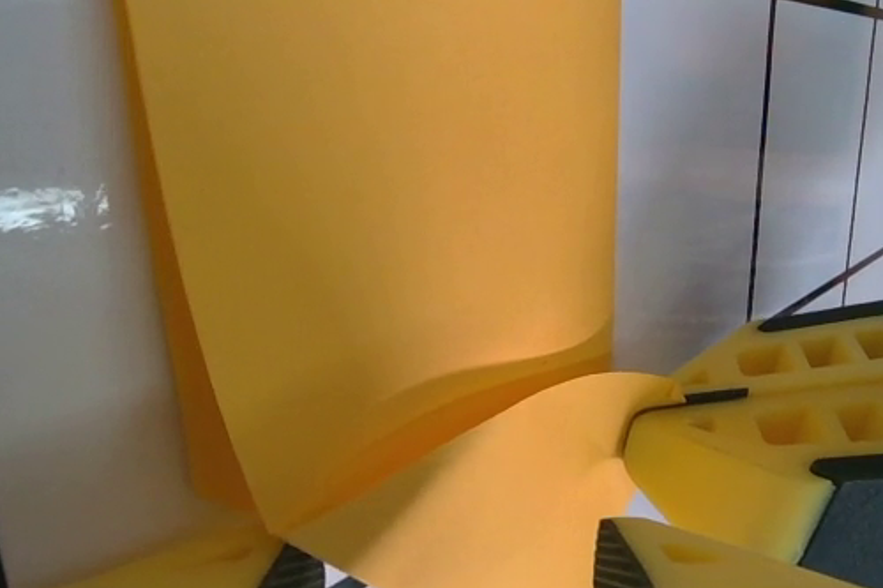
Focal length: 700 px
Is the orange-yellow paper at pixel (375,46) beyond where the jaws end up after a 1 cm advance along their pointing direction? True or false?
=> true
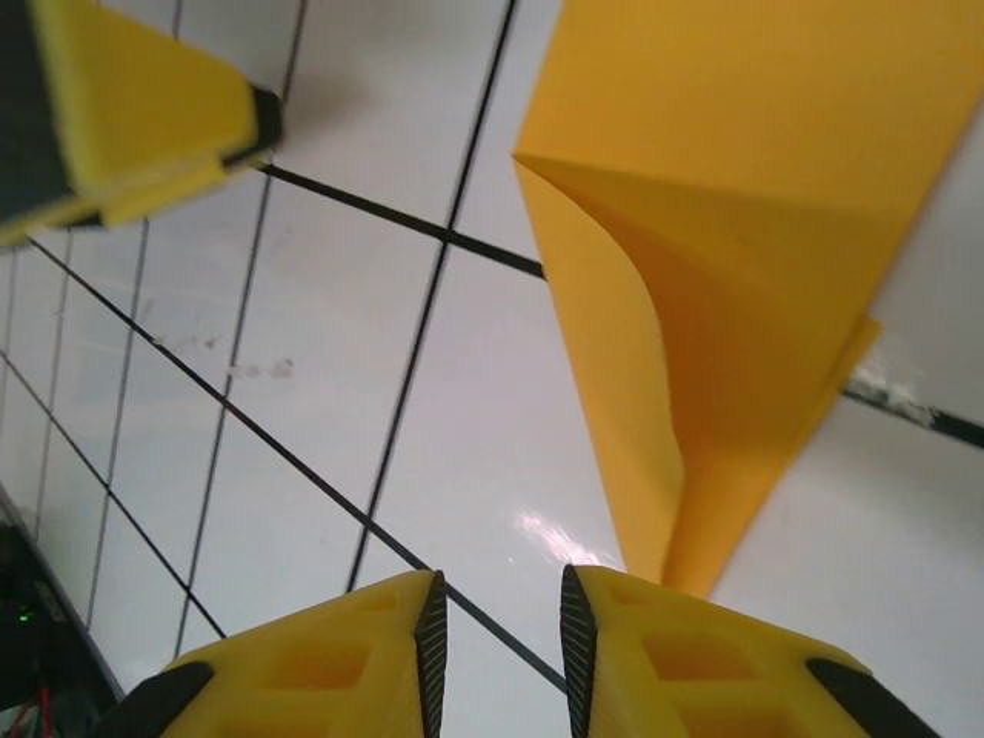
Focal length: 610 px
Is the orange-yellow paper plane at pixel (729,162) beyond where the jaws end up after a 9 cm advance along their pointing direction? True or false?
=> false
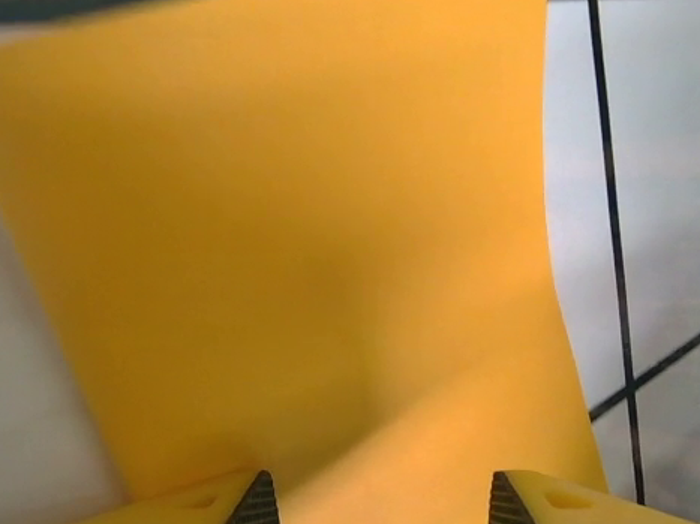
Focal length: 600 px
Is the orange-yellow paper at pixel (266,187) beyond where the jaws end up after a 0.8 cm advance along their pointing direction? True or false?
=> true
